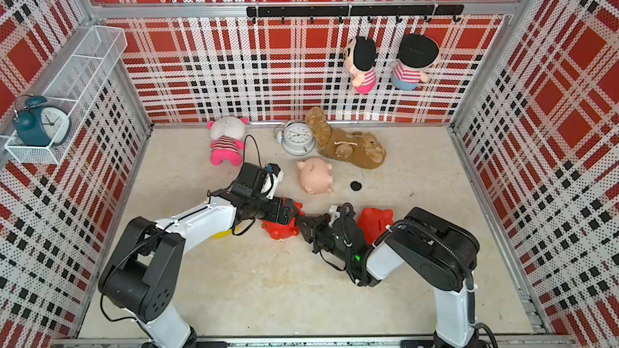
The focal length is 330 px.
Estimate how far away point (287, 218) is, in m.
0.826
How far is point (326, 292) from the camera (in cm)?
85.8
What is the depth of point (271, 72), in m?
1.122
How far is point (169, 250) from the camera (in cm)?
47.0
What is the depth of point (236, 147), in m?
1.100
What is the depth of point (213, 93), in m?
1.184
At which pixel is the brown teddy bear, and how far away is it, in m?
(359, 149), 1.041 m
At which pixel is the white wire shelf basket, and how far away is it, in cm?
(45, 122), 65.0 cm
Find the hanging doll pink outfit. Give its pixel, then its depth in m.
(361, 53), 0.954 m
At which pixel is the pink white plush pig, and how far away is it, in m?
(226, 145), 1.078 m
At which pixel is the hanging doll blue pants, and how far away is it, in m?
(416, 52), 0.940 m
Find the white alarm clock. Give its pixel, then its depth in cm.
(295, 138), 114.2 cm
